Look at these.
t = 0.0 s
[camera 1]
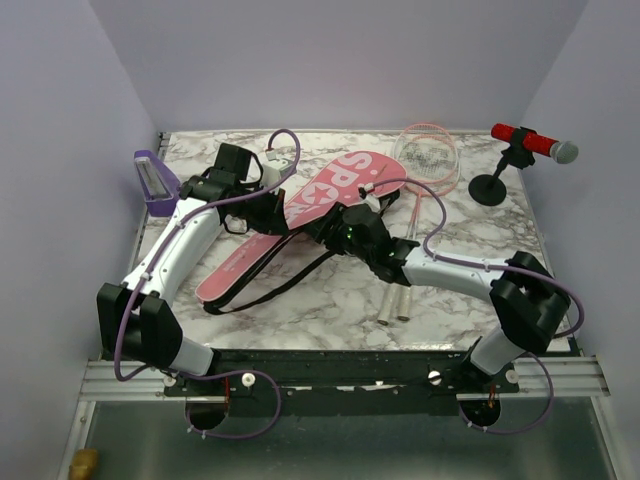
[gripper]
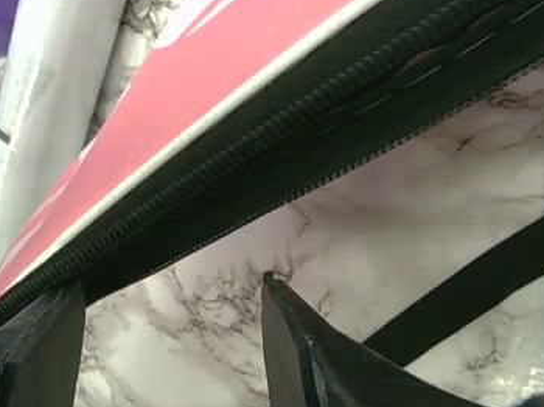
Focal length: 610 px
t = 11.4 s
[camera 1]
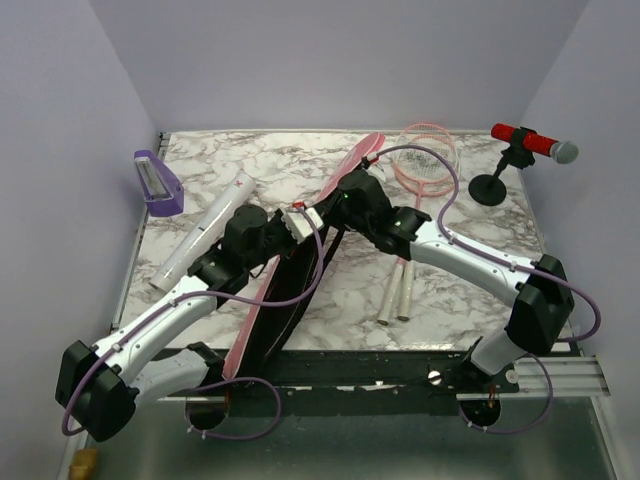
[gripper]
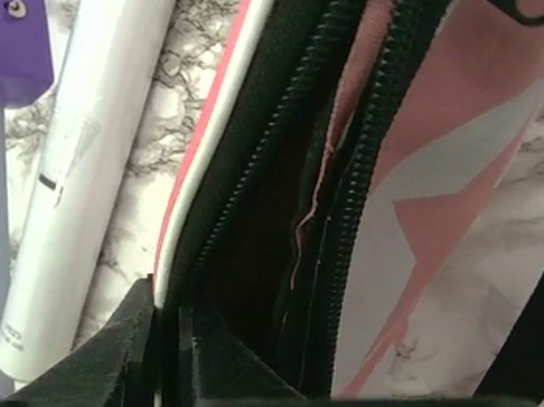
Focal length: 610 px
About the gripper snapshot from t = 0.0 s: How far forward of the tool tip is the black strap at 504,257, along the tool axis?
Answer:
It's 5.1cm.
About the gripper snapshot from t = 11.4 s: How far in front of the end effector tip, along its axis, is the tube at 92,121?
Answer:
The tube at 92,121: 25.4cm.
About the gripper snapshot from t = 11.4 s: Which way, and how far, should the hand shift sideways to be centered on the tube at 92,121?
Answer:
Roughly 6.7cm to the left for the tube at 92,121.
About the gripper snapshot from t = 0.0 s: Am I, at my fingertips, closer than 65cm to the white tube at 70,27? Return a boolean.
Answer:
true
